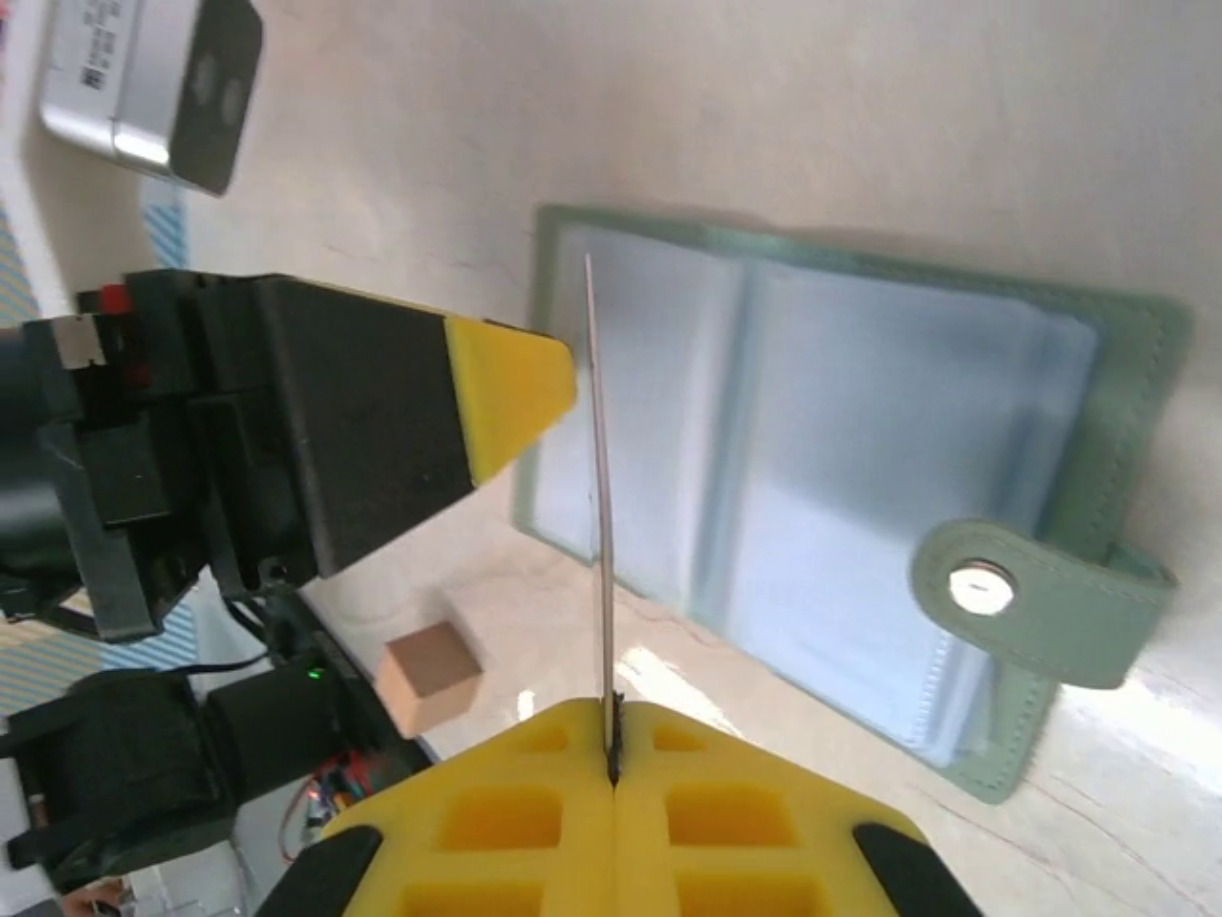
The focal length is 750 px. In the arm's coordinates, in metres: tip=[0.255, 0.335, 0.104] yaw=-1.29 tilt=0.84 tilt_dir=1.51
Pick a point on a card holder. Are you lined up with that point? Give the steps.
Card holder: pixel (1020, 478)
Going straight down, the gripper lands at: (929, 566)
Gap right in the image ≈ 0.017 m
Gap up in the image ≈ 0.021 m
Image right, in the arm's axes = (cos(yaw), sin(yaw)) = (cos(-1.29), sin(-1.29)) = (0.277, -0.961)
Image up, in the arm's axes = (-sin(yaw), cos(yaw)) = (0.961, 0.277)
Move = gap right * image right + gap up * image up = 0.017 * (0.277, -0.961) + 0.021 * (0.961, 0.277) = (0.025, -0.011) m
Goal = tip + move = (0.255, 0.335) + (0.025, -0.011) = (0.280, 0.324) m
Distance to move = sqrt(0.025^2 + (-0.011)^2) = 0.027 m
Lined up (within 0.02 m)? 0.027 >= 0.02, so no
